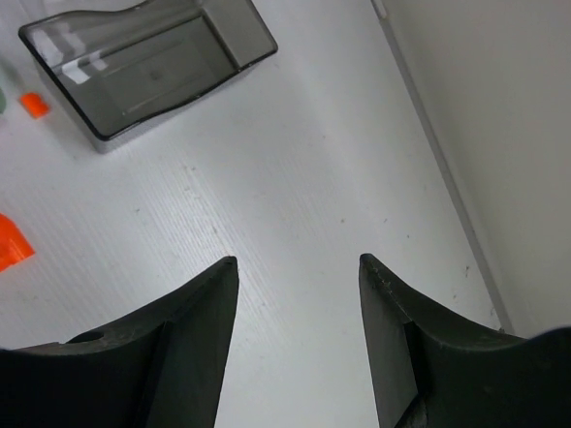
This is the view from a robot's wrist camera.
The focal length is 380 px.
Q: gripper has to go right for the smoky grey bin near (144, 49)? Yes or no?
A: No
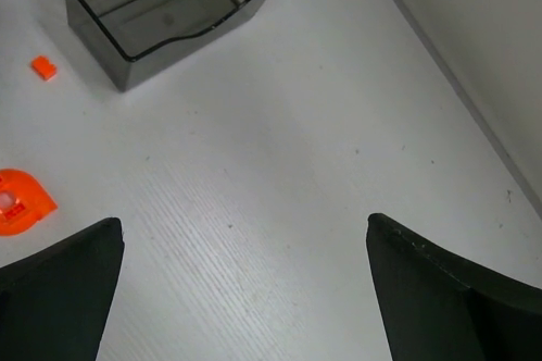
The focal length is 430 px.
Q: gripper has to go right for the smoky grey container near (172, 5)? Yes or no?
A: No
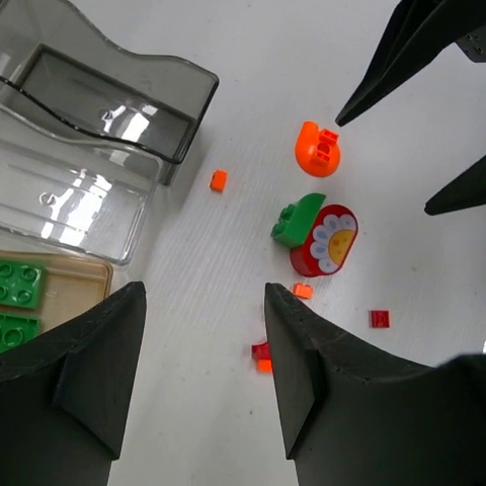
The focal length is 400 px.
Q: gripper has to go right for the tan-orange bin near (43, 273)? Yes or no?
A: No
